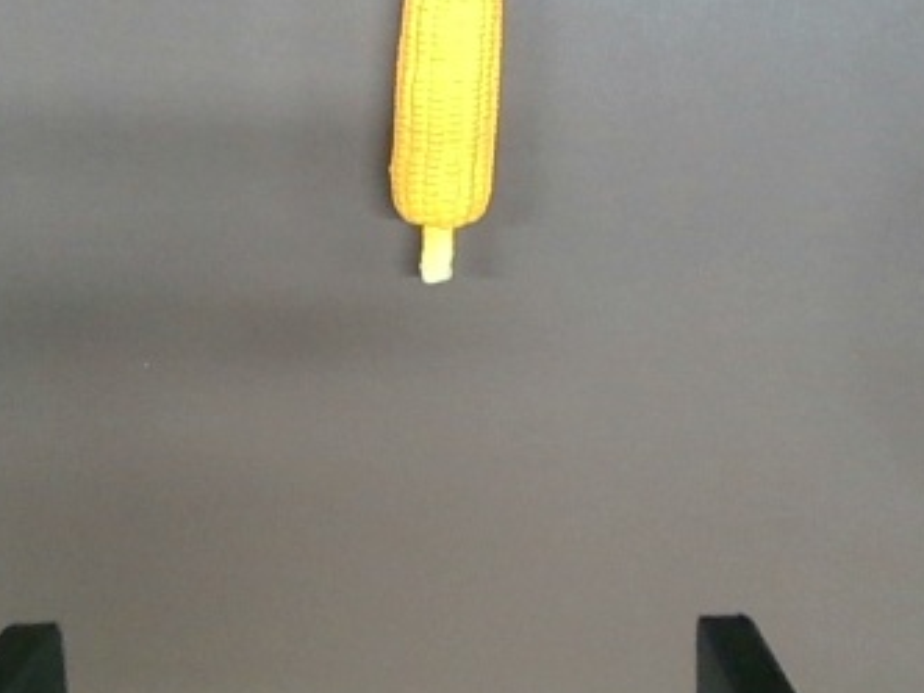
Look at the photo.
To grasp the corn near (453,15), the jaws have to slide right.
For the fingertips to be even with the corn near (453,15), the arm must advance 339 mm.
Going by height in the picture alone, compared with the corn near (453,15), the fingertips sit lower.
